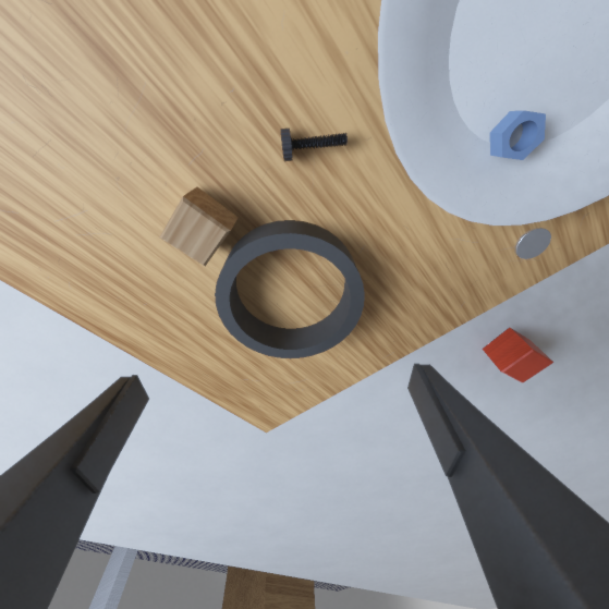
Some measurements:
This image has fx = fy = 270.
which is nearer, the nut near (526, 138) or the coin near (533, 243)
Pretty sure it's the nut.
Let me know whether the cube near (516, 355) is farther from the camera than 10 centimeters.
yes
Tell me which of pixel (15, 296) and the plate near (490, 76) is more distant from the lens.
Pixel (15, 296) is the farther one.
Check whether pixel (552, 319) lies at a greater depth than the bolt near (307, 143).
yes
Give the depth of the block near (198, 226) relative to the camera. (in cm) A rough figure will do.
The depth is 14 centimeters.
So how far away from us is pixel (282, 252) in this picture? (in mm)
The camera is 178 millimeters from pixel (282, 252).
